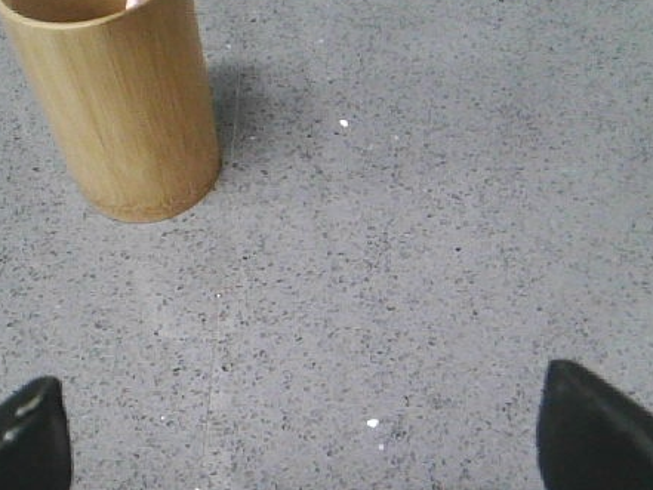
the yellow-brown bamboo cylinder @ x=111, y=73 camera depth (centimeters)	29.3
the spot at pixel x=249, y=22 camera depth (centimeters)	47.6
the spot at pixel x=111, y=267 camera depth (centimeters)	36.5
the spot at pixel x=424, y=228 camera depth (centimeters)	38.0
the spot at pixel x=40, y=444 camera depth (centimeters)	10.2
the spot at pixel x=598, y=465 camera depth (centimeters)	9.9
